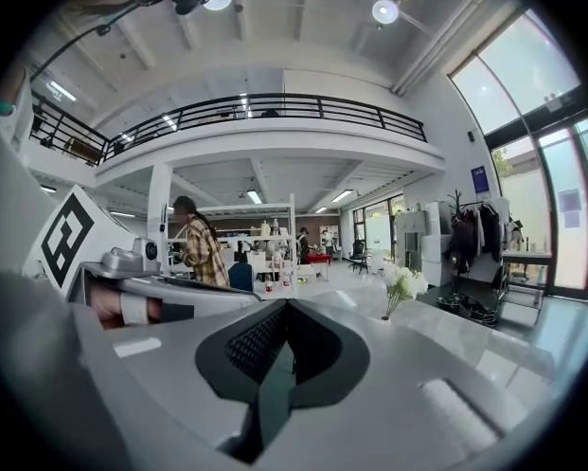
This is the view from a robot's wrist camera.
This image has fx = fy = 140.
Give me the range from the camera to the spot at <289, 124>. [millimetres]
about 1635 mm
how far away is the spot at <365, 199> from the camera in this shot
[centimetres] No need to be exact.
about 478 cm
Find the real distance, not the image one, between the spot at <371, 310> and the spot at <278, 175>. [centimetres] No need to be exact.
about 320 cm
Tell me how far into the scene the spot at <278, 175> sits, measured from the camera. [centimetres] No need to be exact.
about 320 cm
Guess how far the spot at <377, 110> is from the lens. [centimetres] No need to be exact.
about 211 cm
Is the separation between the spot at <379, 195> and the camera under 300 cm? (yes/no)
no
